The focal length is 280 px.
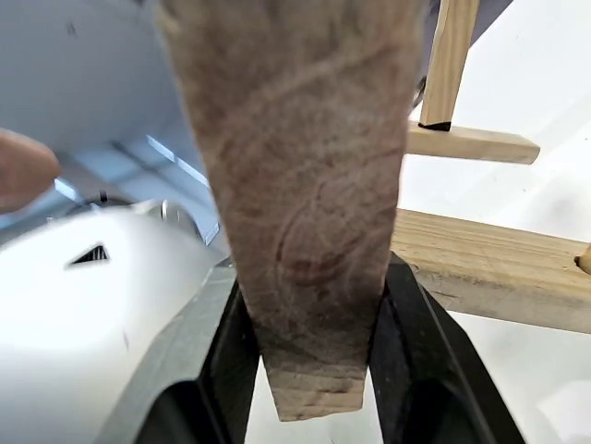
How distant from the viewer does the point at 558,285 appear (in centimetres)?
10.0

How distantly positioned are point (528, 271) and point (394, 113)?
0.308 ft

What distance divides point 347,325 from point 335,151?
0.042m

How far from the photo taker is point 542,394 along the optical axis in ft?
0.617

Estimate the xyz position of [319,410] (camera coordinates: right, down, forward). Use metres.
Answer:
(0.006, 0.059, 0.096)

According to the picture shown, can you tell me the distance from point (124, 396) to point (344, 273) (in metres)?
0.049

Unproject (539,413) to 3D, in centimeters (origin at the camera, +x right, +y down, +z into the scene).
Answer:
(15.9, 11.8, 18.4)

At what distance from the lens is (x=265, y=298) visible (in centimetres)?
6.4

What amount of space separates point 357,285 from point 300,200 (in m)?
0.023

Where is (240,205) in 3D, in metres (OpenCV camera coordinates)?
(-0.012, -0.006, 0.055)

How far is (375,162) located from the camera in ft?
0.175

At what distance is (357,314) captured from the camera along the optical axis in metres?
0.067

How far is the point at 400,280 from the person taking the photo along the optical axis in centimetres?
6.6

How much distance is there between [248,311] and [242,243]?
18mm

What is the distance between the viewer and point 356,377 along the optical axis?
0.277 feet

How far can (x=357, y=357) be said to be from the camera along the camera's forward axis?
77 millimetres

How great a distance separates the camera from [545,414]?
180mm

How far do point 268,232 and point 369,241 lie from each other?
21 mm
